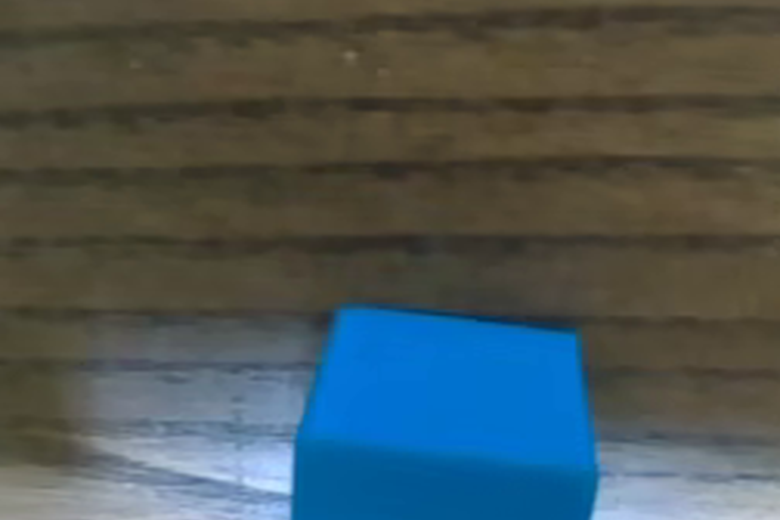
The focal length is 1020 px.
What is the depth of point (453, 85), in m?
0.10
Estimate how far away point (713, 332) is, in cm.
10.8
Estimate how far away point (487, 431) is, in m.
0.09
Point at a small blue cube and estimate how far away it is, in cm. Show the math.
Location: (447, 472)
Endpoints: (296, 483), (589, 513)
Size in the image = √((589 − 296)² + (513 − 483)²) = 295 px
Actual size ≈ 2.5 cm
Depth = focal length × actual size ÷ size in the image = 1020 × 2.5 ÷ 295 = 8.6 cm
